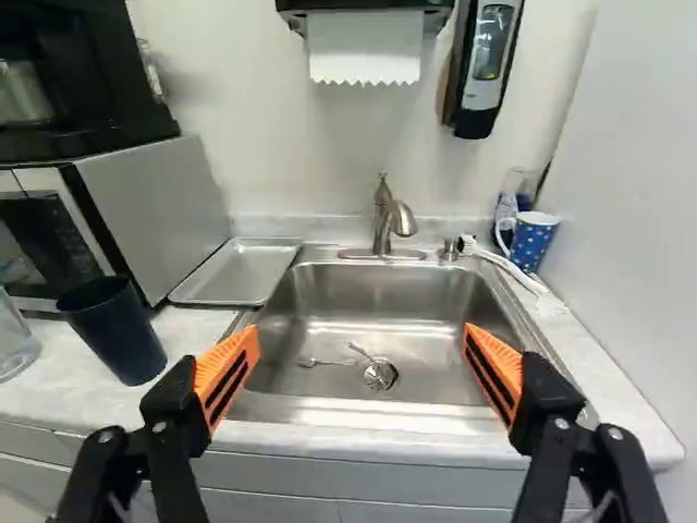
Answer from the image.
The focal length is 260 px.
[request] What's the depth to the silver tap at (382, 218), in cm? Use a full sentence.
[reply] The camera sees the silver tap at (382, 218) at a depth of 66.4 centimetres.
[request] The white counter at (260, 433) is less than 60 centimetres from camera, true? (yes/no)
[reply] yes
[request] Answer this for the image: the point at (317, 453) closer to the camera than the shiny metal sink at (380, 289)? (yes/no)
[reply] yes
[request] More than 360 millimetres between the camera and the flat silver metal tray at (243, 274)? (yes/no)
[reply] yes
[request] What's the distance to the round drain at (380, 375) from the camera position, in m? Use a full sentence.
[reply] The round drain at (380, 375) lies at roughly 0.681 metres from the camera.
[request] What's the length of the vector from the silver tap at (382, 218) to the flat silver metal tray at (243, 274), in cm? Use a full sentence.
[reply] Taking depth into account, the silver tap at (382, 218) and the flat silver metal tray at (243, 274) are 39.5 centimetres apart.
